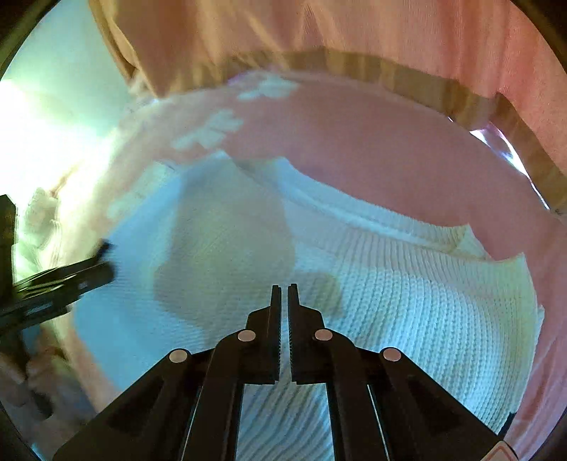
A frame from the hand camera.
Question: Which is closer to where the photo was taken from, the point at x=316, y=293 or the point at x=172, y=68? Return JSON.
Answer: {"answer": "point at x=316, y=293"}

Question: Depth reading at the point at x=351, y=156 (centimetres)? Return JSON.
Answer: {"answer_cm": 25.0}

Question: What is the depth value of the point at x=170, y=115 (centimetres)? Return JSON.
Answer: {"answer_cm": 36.4}

